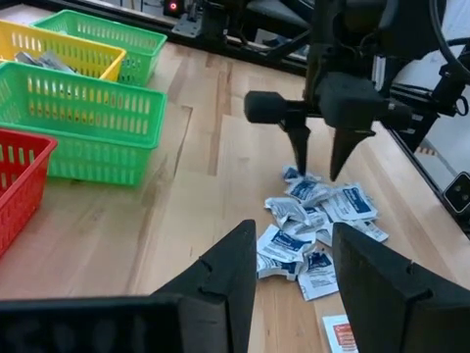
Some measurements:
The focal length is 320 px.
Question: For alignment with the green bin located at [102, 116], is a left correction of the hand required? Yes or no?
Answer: yes

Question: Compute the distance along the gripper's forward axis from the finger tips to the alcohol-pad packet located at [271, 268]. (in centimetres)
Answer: around 13.4 centimetres

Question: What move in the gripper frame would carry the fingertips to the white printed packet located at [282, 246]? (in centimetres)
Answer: right: 0.2 centimetres / down: 10.5 centimetres / forward: 16.2 centimetres

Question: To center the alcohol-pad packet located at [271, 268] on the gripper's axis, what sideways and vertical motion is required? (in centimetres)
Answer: left: 0.8 centimetres / down: 10.9 centimetres

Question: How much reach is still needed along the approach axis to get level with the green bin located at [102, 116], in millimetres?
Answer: around 264 millimetres

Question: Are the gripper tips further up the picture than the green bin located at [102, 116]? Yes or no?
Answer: no

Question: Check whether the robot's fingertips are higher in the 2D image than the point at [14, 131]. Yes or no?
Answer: no

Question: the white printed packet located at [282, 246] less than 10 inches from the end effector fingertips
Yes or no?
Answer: yes

